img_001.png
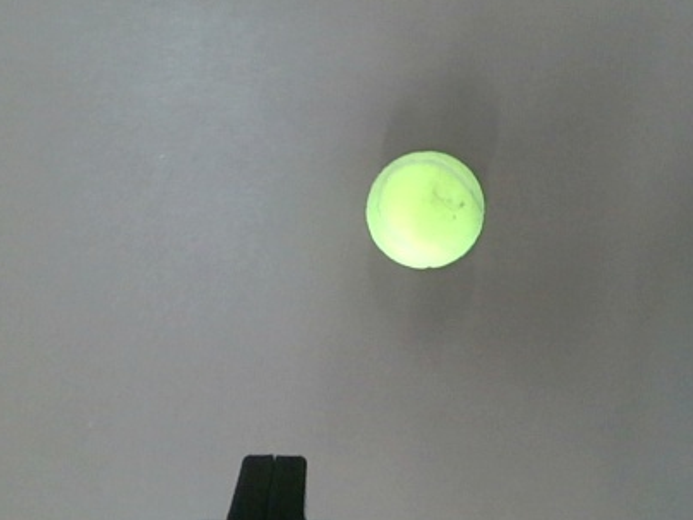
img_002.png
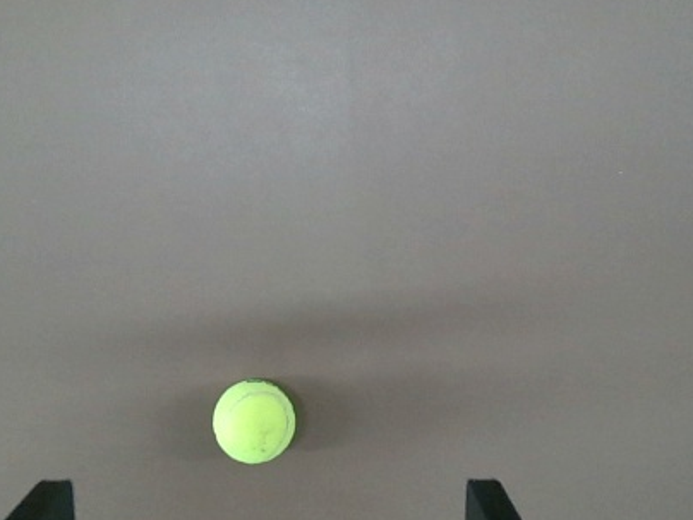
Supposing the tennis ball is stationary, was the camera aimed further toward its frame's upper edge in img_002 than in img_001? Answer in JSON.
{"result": "yes"}
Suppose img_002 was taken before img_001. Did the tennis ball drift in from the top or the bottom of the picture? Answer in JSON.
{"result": "the bottom"}
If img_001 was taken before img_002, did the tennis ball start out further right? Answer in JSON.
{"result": "yes"}
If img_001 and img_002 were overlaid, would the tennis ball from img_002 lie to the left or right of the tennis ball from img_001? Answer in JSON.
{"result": "left"}
